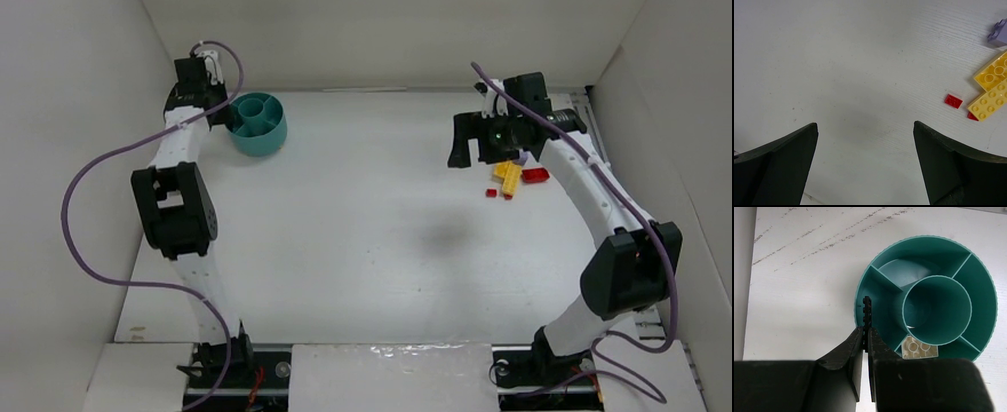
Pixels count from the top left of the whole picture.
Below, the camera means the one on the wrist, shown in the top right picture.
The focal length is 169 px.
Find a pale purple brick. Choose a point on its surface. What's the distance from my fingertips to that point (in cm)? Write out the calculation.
Where the fingertips would meet: pixel (865, 125), depth ≈ 14.9 cm
Pale purple brick: pixel (999, 34), depth ≈ 22.6 cm
Ahead = object depth − fingertip depth = 22.6 − 14.9 = 7.7 cm
Right of the fingertips ≈ 17.9 cm
Down from the fingertips ≈ -11.3 cm
Total distance = √(ahead² + right² + down²) = √(7.7² + 17.9² + (-11.3)²) = 22.5 cm
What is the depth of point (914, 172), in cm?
33.6
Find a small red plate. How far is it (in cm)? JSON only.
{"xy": [953, 100], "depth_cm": 28.3}
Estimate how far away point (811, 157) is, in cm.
13.6
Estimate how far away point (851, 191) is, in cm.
38.9
